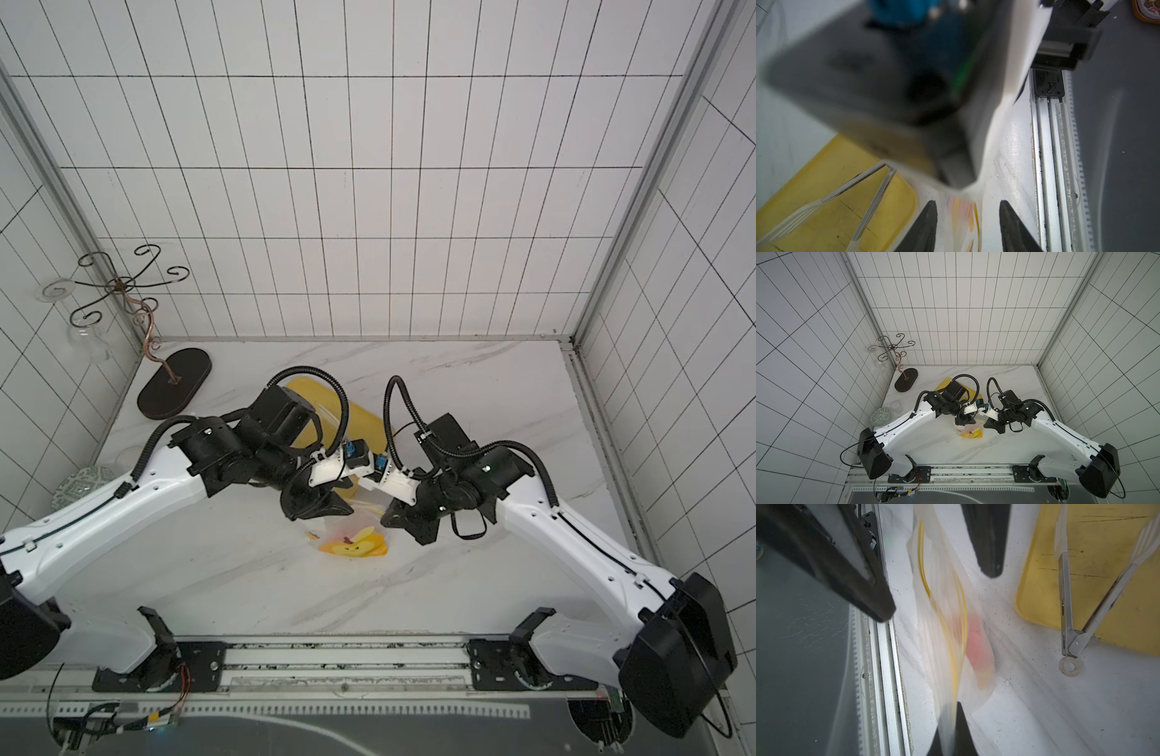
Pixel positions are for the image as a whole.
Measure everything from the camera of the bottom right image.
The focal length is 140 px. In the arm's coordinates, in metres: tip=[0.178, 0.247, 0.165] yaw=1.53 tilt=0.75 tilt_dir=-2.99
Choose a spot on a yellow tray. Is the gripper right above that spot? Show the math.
Yellow tray: pixel (1040, 569)
Where the gripper would land: (968, 687)
Error right in the image ≈ 0.132 m
Error up in the image ≈ 0.188 m
Image right, in the arm's axes = (cos(yaw), sin(yaw)) = (cos(1.53), sin(1.53)) = (0.041, 0.999)
Image up, in the arm's axes = (-sin(yaw), cos(yaw)) = (-0.999, 0.041)
Move = error right · image right + error up · image up = 0.132 · (0.041, 0.999) + 0.188 · (-0.999, 0.041) = (-0.182, 0.140) m
Goal = tip + move = (0.178, 0.247) + (-0.182, 0.140) = (-0.004, 0.387) m
Length of the move = √((-0.182)² + 0.140²) = 0.230 m
Lined up (within 0.02 m)? 0.230 ≥ 0.02, so no
